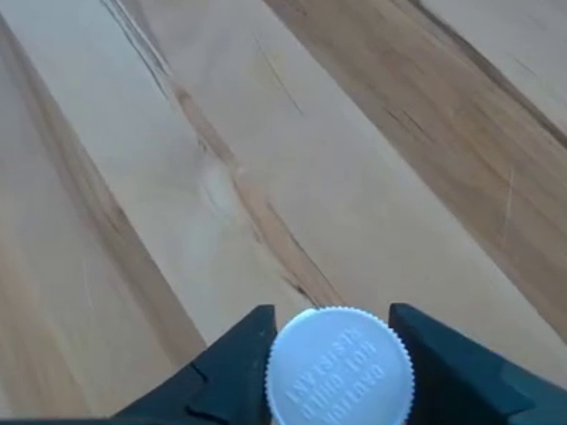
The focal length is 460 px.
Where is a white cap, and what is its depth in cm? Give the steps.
Position in the image: (338, 378)
Edges: (266, 383), (412, 383)
Apparent span = 412 - 266 = 146 px
Real span: about 2.6 cm
Depth = focal length * real span / apparent span = 460 * 2.6 / 146 = 8.2 cm
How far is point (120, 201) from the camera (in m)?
0.168
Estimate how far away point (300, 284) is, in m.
0.152
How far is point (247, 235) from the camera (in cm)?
15.9
